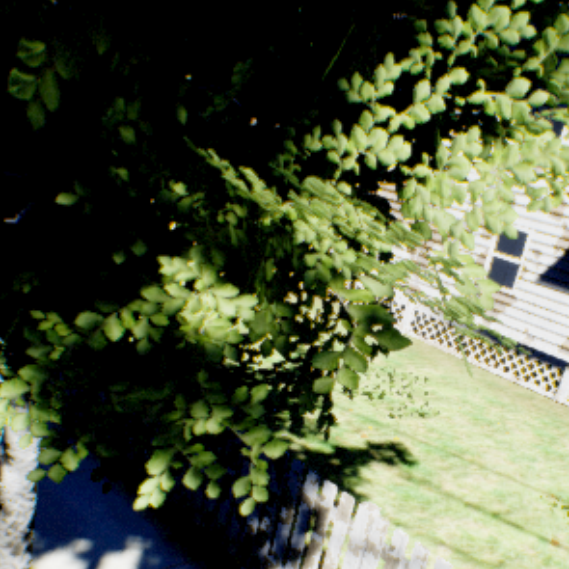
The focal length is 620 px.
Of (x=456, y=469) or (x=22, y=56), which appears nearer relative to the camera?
(x=22, y=56)

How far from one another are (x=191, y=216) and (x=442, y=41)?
0.84 meters

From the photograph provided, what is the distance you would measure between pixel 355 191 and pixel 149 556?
4.38 metres

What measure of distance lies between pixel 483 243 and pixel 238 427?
1451 centimetres

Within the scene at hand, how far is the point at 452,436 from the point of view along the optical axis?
32.1ft

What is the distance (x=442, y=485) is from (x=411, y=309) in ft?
30.5

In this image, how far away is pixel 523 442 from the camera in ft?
33.3

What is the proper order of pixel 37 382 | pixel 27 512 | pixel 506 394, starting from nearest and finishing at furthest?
pixel 37 382 < pixel 27 512 < pixel 506 394

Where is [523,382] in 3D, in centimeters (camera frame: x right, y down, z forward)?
(580, 236, 1404)

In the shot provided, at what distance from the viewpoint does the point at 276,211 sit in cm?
159

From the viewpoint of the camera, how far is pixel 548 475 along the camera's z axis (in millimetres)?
8870

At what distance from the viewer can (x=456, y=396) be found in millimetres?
12154

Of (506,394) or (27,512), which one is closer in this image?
(27,512)

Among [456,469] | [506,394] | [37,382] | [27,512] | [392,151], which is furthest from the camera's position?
[506,394]

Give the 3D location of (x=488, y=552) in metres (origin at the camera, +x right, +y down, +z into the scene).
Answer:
(2.29, 3.03, 6.31)

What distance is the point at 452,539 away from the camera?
649cm

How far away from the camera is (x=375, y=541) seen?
4.22 m

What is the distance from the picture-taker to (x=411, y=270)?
1267mm

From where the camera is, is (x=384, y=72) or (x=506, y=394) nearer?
(x=384, y=72)

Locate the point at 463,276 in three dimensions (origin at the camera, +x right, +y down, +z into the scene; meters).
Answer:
(0.61, -0.02, 2.03)

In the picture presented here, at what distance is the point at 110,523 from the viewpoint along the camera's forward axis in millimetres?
5701

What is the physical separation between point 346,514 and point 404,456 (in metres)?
4.42

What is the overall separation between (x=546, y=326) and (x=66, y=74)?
13791 mm
